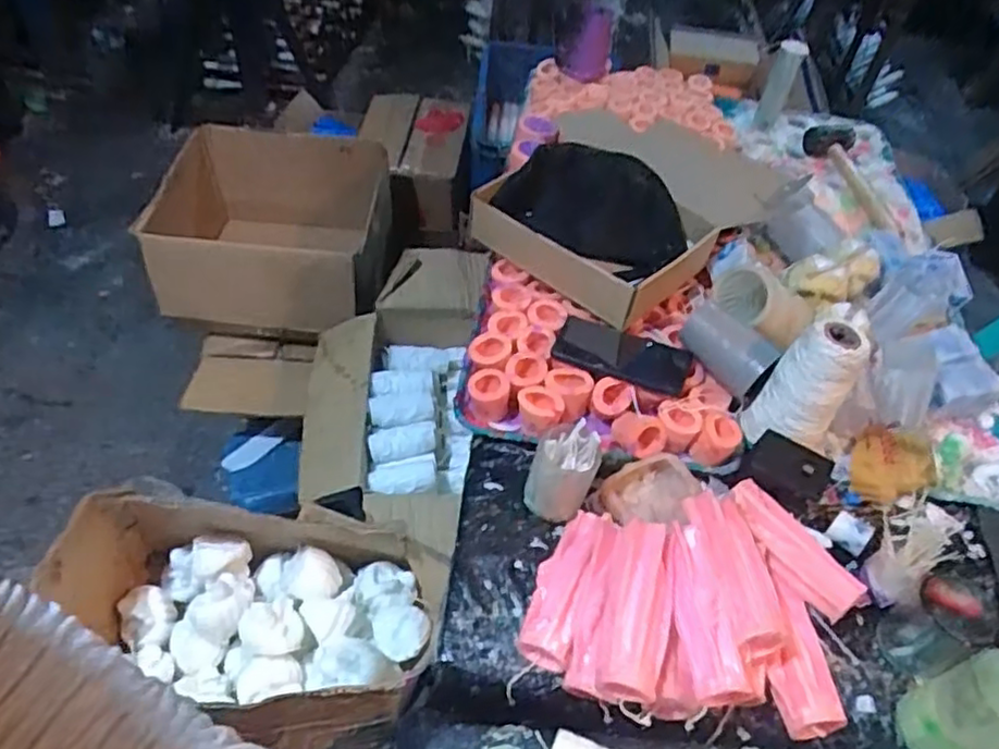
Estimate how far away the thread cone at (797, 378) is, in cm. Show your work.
Edges: (819, 321), (753, 444)
Real size ≈ 15.8 cm
Apparent size = √((819 - 753)² + (444 - 321)²) = 140 px
Focal length ≈ 720 px
Distance = focal length × real size / apparent size = 720 × 15.8 / 140 = 81.3 cm
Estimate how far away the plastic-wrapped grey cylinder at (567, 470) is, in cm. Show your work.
Edges: (583, 417), (547, 521)
Real size ≈ 11.7 cm
Apparent size = √((583 - 547)² + (521 - 417)²) = 110 px
Distance = focal length × real size / apparent size = 720 × 11.7 / 110 = 76.6 cm
